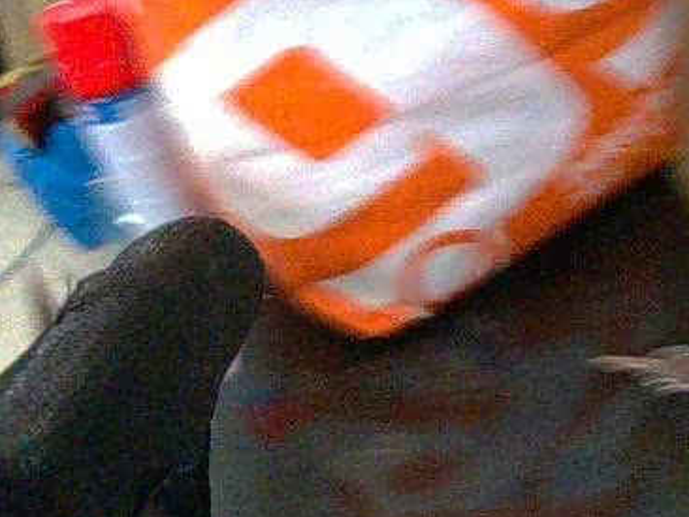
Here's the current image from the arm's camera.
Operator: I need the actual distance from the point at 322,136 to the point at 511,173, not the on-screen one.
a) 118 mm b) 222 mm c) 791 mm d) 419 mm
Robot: a) 118 mm
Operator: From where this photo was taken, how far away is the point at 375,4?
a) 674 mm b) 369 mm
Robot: b) 369 mm
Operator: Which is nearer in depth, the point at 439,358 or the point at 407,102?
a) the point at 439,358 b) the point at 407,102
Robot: b) the point at 407,102
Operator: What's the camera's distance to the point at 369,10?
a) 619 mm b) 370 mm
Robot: b) 370 mm
